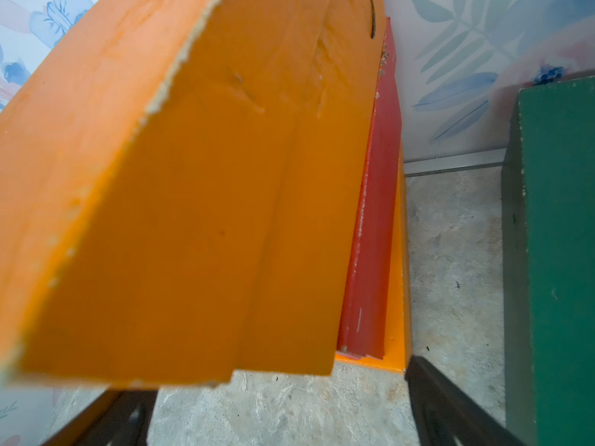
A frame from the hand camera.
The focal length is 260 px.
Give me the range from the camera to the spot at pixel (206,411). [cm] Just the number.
40.0
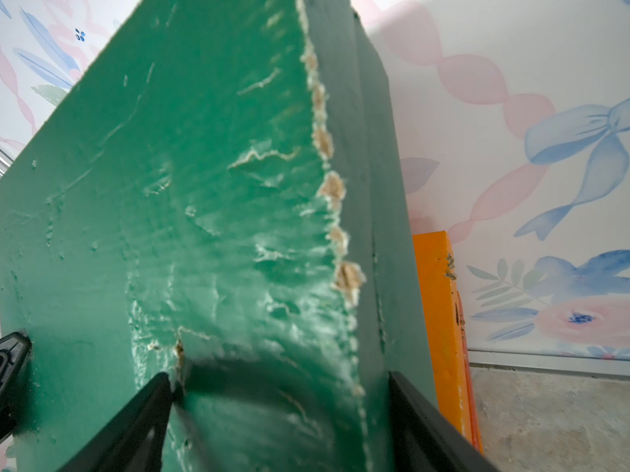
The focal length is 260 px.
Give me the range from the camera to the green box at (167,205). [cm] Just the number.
9.0
